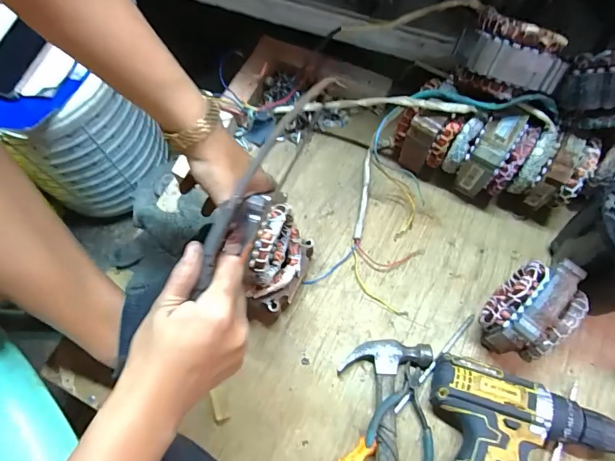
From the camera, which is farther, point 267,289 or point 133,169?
point 133,169

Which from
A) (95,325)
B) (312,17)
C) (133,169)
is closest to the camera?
(95,325)

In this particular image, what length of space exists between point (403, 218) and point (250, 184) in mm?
269

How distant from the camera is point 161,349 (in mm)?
278

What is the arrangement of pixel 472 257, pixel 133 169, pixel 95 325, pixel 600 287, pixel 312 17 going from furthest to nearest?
pixel 133 169
pixel 312 17
pixel 472 257
pixel 600 287
pixel 95 325

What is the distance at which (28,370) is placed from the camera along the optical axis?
1.446ft

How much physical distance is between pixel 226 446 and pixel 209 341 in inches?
9.30

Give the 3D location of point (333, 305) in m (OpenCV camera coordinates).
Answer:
(0.033, 0.097, 0.521)

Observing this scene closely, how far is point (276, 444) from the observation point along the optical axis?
458 millimetres

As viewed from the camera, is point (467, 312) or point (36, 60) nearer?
point (467, 312)

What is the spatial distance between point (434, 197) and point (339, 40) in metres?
0.284

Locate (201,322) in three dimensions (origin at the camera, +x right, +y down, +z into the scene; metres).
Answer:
(-0.074, 0.065, 0.283)

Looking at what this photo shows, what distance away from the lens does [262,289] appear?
0.454 metres

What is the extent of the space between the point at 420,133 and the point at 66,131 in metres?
0.550

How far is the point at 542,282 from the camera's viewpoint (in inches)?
16.62

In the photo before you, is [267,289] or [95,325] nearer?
[95,325]

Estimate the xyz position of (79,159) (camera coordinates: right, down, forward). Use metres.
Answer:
(-0.405, -0.127, 0.716)

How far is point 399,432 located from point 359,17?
557 millimetres

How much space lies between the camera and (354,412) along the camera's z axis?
0.472 m

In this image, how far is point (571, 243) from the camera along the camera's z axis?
510 millimetres

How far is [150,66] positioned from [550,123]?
45.5 cm

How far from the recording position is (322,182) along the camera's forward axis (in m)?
0.592

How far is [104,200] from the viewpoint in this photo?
843mm
